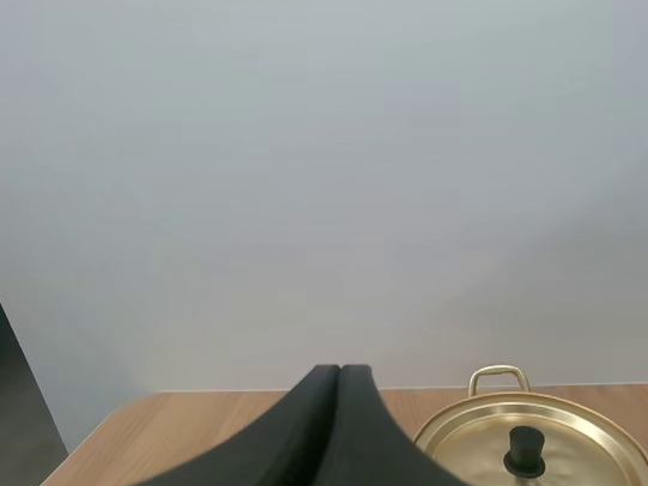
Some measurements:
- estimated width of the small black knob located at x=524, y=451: 2.3 cm.
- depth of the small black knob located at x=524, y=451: 30.7 cm.
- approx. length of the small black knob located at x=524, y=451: 3.3 cm.
